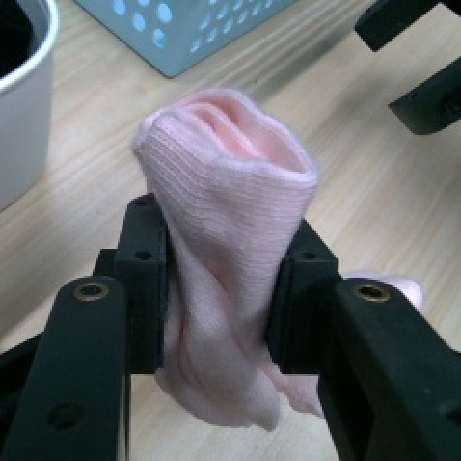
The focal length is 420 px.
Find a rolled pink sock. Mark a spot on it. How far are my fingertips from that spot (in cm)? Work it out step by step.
Where the fingertips would meet: at (216, 237), depth ≈ 11.2 cm
Rolled pink sock: at (224, 218), depth ≈ 8.0 cm
Forward = object depth - fingertip depth = 8.0 - 11.2 = -3.2 cm
Right of the fingertips ≈ -0.1 cm
Down from the fingertips ≈ -0.4 cm
Total distance = √(forward² + right² + down²) = √((-3.2)² + (-0.1)² + (-0.4)²) = 3.2 cm
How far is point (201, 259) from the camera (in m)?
0.088
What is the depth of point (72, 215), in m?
0.191
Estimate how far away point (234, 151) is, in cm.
8.7
